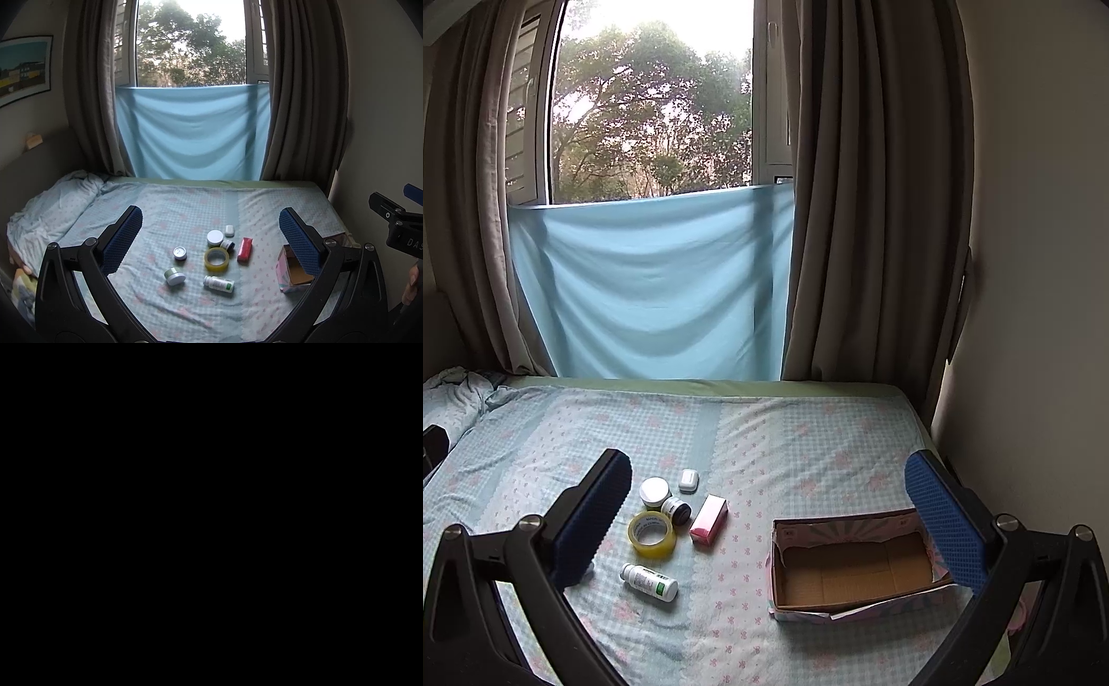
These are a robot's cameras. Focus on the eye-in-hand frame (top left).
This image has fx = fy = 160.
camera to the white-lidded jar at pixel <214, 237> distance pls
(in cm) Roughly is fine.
63 cm

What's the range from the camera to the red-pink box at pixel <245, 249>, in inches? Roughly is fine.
23 in

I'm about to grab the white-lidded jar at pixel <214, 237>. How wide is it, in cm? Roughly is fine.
7 cm

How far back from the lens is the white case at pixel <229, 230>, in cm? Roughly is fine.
70 cm

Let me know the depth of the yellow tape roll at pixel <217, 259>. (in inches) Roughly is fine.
23 in

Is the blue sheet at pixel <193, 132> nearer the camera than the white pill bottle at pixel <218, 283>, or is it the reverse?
The white pill bottle

